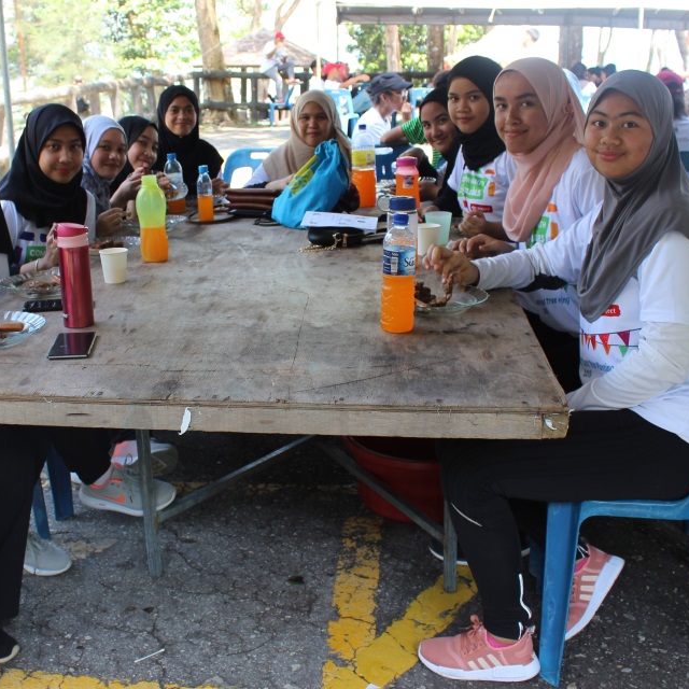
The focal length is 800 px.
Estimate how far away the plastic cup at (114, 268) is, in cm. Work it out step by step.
Opposite edges: (113, 247), (113, 284)
True size ≈ 12.9 cm
Apparent size = 284 - 247 = 37 px
Distance = focal length * true size / apparent size = 800 * 12.9 / 37 = 278.9 cm
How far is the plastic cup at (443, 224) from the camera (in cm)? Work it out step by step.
Opposite edges: (439, 210), (439, 244)
True size ≈ 13.6 cm
Apparent size = 244 - 210 = 34 px
Distance = focal length * true size / apparent size = 800 * 13.6 / 34 = 320.0 cm
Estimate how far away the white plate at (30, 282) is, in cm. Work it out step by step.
Opposite edges: (1, 287), (60, 276)
True size ≈ 20.5 cm
Apparent size = sqrt((60 - 1)^2 + (287 - 276)^2) = 60 px
Distance = focal length * true size / apparent size = 800 * 20.5 / 60 = 273.3 cm
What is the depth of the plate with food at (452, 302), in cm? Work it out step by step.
Opposite edges: (416, 290), (488, 298)
True size ≈ 21.0 cm
Apparent size = sqrt((488 - 416)^2 + (298 - 290)^2) = 72 px
Distance = focal length * true size / apparent size = 800 * 21.0 / 72 = 233.3 cm
